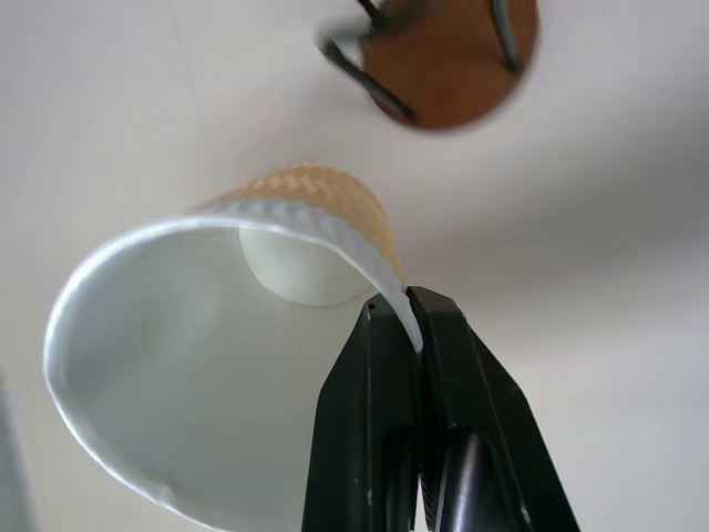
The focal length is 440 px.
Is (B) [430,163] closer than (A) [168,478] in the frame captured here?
No

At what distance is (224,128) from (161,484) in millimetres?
292

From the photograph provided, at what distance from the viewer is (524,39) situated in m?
0.233

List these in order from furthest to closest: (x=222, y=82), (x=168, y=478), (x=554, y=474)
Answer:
(x=222, y=82) → (x=168, y=478) → (x=554, y=474)

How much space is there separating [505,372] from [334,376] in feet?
0.086

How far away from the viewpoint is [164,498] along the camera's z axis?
80 mm

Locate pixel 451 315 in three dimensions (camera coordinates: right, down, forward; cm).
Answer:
(1.7, 0.8, 7.5)

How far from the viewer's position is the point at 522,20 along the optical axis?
9.05 inches

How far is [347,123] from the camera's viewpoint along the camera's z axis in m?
0.281

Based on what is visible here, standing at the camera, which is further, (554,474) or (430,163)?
(430,163)

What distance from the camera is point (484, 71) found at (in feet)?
0.794

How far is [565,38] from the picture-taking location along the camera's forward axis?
0.748 ft

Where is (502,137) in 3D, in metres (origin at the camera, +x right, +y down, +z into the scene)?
(0.085, -0.074, 0.250)

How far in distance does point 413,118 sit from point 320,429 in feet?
0.773

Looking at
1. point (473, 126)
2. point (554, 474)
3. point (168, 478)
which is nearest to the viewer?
point (554, 474)

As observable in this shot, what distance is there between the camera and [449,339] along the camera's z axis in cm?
7.0

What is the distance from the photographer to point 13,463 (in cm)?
47.2

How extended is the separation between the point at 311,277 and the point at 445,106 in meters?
0.152

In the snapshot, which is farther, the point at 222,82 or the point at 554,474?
the point at 222,82

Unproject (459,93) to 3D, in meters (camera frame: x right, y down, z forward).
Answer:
(0.060, -0.100, 0.249)

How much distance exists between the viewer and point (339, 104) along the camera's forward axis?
28.0 centimetres

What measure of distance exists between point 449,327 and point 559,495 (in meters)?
0.028

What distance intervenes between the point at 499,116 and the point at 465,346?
0.215m
